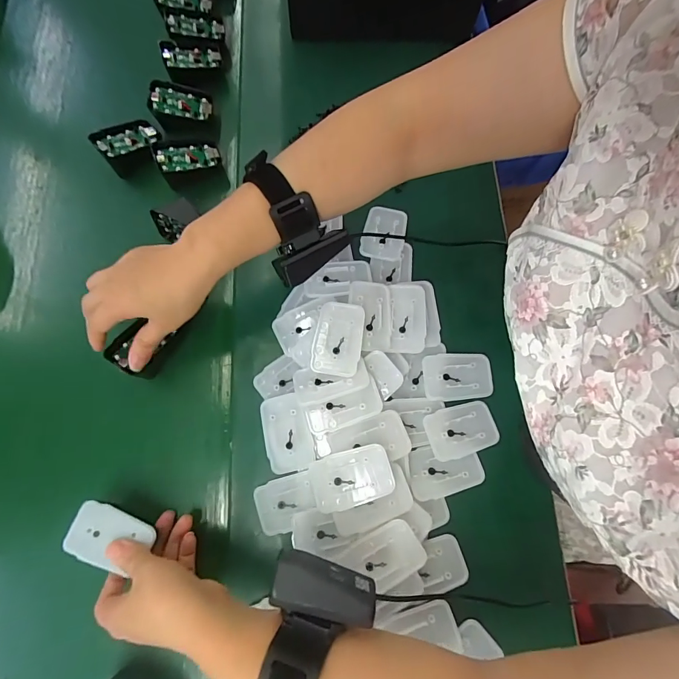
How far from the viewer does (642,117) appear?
0.624 ft

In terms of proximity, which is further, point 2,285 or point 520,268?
point 2,285

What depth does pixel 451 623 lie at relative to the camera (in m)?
0.332

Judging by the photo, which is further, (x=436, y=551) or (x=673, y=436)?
(x=436, y=551)

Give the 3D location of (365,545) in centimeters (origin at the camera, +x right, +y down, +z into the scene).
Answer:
(2.2, 17.3, 32.5)

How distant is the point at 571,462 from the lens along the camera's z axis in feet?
0.753

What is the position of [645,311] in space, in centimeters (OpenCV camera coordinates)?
(15.8, -1.4, 20.0)

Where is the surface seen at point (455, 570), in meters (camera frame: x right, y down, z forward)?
(0.101, 0.202, 0.336)

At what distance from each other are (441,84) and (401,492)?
0.321 meters

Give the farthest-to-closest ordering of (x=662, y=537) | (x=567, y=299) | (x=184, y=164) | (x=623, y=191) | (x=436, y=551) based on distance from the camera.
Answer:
(x=184, y=164) > (x=436, y=551) > (x=567, y=299) > (x=623, y=191) > (x=662, y=537)

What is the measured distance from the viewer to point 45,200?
444 millimetres

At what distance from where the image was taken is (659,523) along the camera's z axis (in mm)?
185

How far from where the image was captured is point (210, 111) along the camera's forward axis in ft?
1.496

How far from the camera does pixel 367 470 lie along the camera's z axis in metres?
0.332

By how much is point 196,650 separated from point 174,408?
67.9cm

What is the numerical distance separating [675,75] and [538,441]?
212mm

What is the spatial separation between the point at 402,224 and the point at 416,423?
0.213m

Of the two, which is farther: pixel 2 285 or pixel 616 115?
pixel 2 285

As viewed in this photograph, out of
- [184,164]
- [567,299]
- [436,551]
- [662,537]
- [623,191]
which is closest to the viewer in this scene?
[662,537]

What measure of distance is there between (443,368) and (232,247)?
225mm

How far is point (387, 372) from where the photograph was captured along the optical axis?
37.3 centimetres

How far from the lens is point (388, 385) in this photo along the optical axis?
1.214 ft
